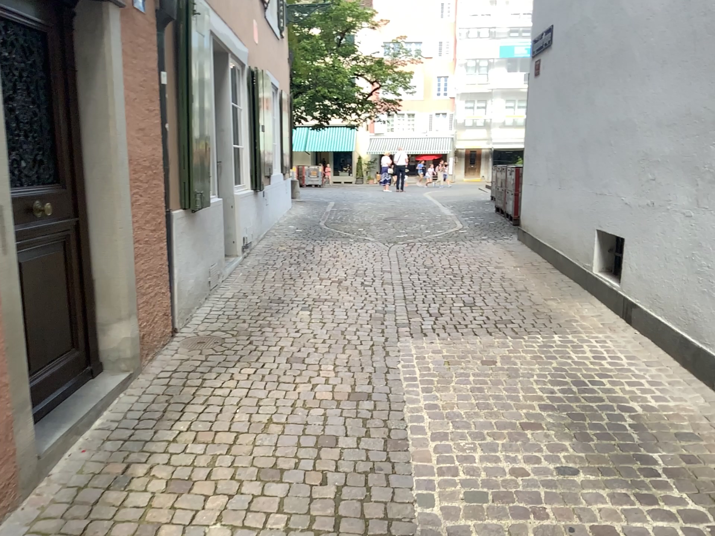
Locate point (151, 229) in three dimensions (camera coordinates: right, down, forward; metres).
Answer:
(-1.25, -0.25, 3.71)

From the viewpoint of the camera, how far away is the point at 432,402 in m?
3.20

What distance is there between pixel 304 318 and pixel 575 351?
199cm

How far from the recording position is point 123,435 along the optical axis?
281 cm

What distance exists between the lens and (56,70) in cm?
291

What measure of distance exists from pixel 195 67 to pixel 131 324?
2.11 metres

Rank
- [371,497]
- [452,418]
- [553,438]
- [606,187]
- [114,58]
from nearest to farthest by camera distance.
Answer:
1. [371,497]
2. [553,438]
3. [452,418]
4. [114,58]
5. [606,187]

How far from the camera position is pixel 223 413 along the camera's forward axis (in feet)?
10.0

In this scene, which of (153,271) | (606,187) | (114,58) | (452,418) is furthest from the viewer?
(606,187)

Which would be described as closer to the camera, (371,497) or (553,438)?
(371,497)

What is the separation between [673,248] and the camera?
3.76m

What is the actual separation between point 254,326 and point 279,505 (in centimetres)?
222

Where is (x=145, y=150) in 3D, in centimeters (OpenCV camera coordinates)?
(-125, -71, 360)

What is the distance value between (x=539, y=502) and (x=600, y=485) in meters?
0.30

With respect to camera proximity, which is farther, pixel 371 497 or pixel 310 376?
pixel 310 376

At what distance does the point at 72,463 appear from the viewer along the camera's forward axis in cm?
254

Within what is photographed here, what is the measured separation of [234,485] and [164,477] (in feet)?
1.00

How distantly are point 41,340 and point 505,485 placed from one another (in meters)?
2.15

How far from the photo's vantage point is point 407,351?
3.94 metres

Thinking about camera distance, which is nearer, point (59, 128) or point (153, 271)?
point (59, 128)

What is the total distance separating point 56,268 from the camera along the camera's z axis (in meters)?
2.89

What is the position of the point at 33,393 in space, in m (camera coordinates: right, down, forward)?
(-1.36, 0.54, 2.53)

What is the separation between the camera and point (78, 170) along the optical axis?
10.2ft
